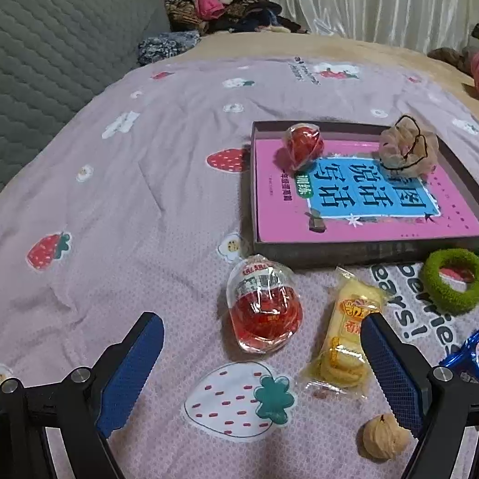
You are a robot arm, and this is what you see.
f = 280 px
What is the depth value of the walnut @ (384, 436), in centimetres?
I'd estimate 14.0 cm.
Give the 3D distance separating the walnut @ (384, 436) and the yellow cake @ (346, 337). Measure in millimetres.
roughly 77 mm
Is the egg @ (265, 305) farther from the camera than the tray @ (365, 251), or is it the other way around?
It would be the tray.
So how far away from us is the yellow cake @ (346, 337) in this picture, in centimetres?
Around 18.3 cm.
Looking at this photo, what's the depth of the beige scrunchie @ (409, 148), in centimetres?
34.4 cm.
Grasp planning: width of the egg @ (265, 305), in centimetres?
That'd be about 5.0 cm.
